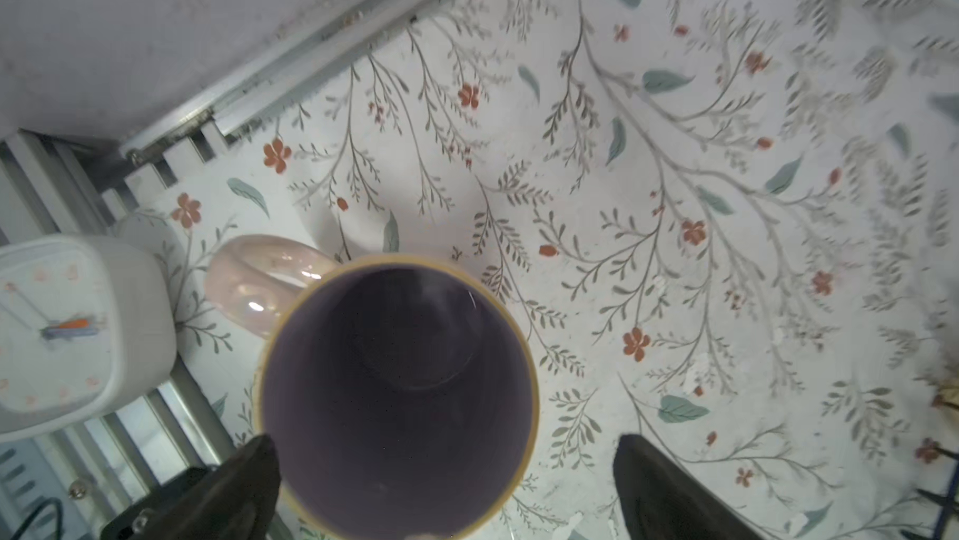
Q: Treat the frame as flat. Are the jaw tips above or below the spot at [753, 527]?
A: Above.
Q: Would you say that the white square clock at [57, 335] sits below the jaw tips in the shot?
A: No.
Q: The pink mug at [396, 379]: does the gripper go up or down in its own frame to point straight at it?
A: down
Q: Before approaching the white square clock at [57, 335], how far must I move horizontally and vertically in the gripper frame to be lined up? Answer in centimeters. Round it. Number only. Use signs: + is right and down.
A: -21, 3
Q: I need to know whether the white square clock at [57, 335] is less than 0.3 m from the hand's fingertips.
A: Yes.
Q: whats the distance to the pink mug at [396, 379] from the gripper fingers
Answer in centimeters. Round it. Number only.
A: 13
